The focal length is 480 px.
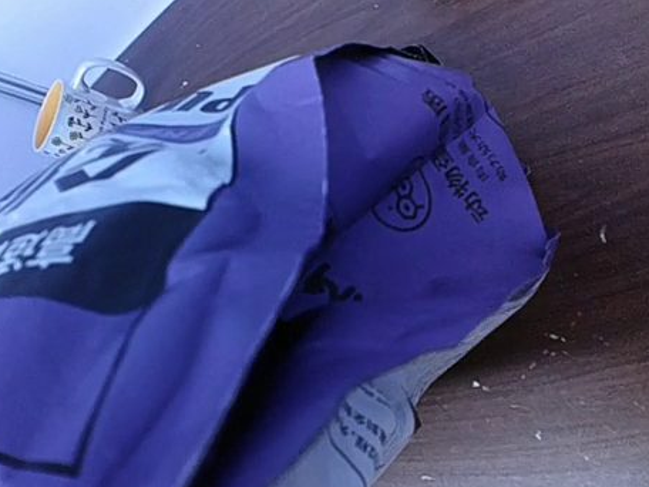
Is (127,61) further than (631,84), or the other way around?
(127,61)

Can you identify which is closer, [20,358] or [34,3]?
[20,358]

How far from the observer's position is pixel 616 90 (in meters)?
0.217

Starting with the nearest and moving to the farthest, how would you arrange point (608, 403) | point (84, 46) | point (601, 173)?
point (608, 403)
point (601, 173)
point (84, 46)

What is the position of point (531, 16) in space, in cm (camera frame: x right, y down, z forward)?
(12.9, -13.7, 25.6)

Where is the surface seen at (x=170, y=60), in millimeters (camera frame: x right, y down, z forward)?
(-187, -226, 544)

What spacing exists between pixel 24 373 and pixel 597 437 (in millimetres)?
235

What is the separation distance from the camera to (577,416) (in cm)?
20.5

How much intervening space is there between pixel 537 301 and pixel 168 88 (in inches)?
18.37

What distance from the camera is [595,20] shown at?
0.229 m

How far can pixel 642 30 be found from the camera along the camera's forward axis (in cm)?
21.0

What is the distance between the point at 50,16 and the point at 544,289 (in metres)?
0.744

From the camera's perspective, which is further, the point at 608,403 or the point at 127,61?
the point at 127,61

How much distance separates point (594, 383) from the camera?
8.00 inches

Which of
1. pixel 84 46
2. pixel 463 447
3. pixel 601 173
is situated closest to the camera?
pixel 601 173

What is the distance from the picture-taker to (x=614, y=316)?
8.02 inches

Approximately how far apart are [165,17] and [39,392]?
25.63 inches

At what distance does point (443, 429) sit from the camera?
0.249m

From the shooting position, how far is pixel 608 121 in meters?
0.220

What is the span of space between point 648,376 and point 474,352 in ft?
0.310

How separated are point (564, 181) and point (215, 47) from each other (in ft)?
1.273

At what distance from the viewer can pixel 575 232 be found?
224mm

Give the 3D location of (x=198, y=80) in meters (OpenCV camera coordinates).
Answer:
(-0.133, -0.176, 0.487)
